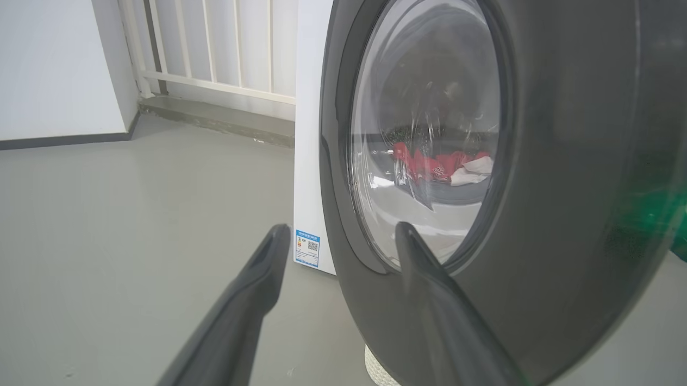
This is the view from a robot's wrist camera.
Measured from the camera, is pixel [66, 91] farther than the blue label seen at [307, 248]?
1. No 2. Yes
2
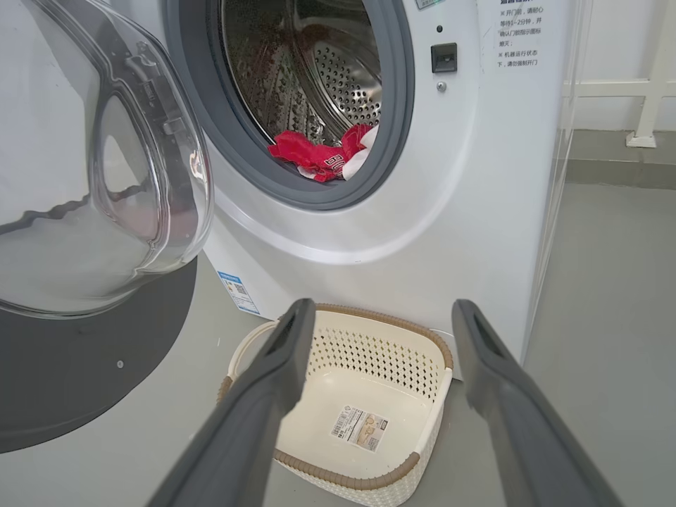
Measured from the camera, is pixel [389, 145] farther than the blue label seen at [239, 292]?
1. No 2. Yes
1
